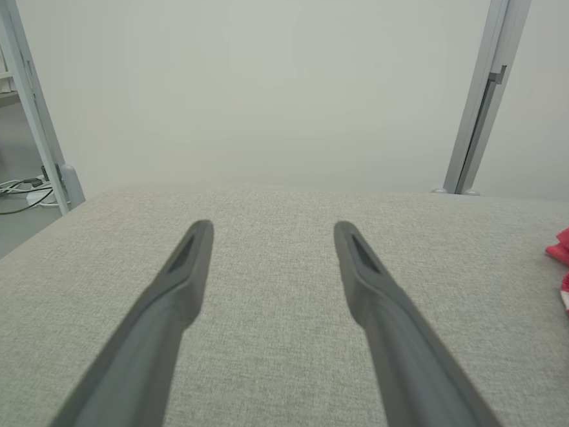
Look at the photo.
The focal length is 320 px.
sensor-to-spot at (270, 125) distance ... 0.71 m
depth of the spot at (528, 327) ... 0.22 m
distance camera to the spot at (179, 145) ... 0.77 m
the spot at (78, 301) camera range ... 0.26 m
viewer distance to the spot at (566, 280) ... 0.24 m
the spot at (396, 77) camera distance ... 0.62 m
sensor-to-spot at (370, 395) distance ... 0.19 m
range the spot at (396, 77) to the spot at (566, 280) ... 0.49 m
